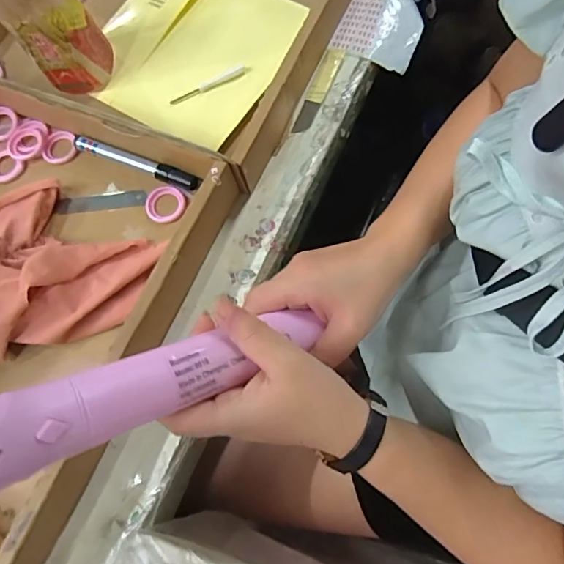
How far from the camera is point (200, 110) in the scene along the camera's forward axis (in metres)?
0.485

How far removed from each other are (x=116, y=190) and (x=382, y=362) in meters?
0.304

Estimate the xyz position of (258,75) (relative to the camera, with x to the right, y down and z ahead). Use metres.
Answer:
(-0.023, -0.215, 0.484)

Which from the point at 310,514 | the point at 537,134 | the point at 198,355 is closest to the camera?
the point at 537,134

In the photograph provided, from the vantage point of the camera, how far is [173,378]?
0.868 ft

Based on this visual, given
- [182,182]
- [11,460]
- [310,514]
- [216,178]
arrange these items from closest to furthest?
[11,460]
[216,178]
[182,182]
[310,514]

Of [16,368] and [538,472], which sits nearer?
[538,472]

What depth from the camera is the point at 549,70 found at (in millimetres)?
243

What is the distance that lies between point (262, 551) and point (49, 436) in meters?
0.306

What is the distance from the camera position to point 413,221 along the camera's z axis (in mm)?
347

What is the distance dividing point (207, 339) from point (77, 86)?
0.363 m

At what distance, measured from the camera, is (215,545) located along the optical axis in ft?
1.369

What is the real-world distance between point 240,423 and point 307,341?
7.5 cm

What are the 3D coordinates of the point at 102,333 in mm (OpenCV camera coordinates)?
(-158, 44, 434)

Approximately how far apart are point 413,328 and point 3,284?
0.348m

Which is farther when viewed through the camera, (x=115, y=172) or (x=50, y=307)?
(x=115, y=172)

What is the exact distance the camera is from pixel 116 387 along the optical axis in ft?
0.827

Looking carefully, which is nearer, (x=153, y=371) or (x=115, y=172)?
(x=153, y=371)

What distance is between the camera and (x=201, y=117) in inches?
18.98

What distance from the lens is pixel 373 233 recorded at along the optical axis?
35.5cm

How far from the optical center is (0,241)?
426mm

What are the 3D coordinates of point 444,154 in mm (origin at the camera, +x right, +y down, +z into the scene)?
(135, -106, 383)

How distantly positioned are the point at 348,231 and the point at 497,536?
85.3cm
